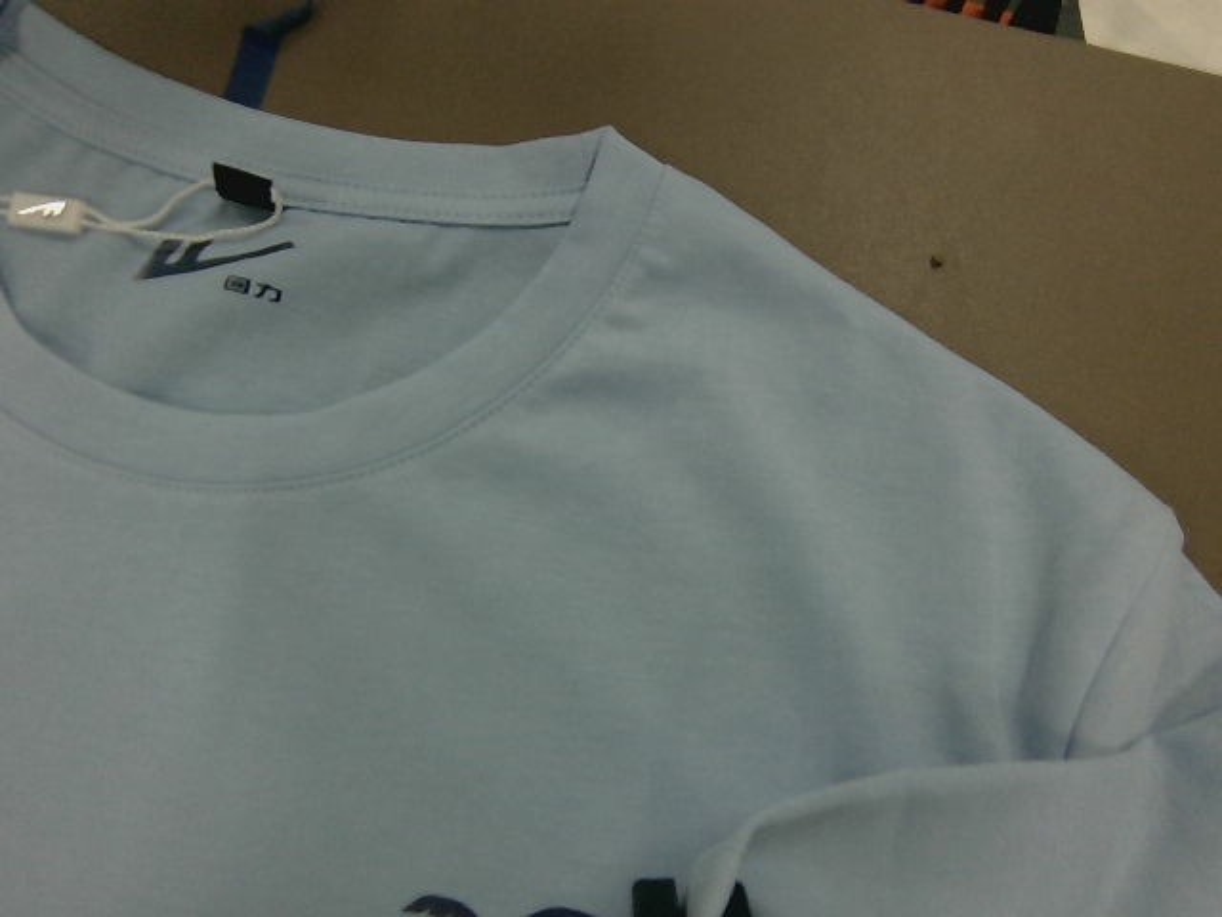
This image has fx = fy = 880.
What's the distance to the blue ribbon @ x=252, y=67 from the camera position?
231mm.
